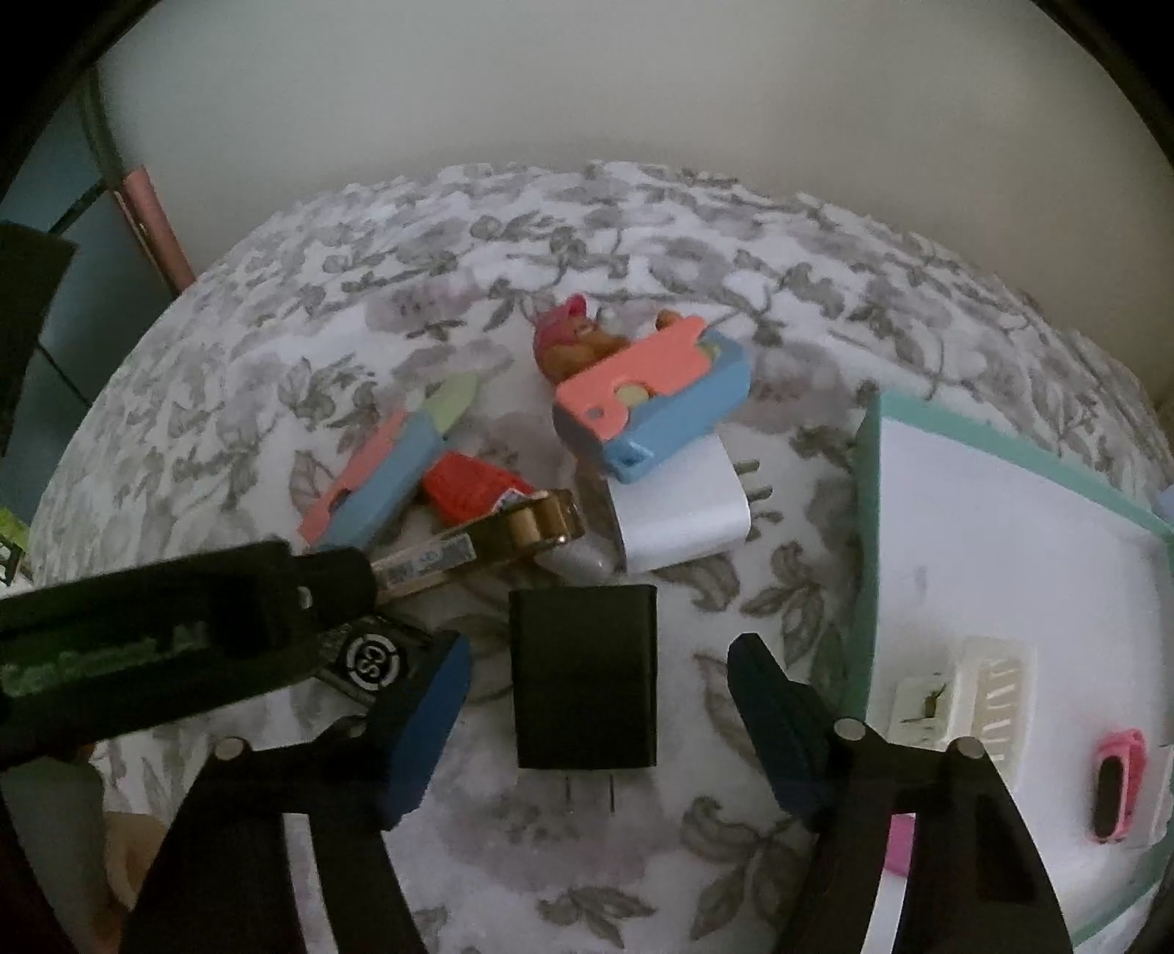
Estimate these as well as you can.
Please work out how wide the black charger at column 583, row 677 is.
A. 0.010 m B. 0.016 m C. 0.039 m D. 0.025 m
C
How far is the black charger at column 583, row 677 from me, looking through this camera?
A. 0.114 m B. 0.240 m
A
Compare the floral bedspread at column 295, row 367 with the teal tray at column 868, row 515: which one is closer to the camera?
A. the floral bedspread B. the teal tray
B
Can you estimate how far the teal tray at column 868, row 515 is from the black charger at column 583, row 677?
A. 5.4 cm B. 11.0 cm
B
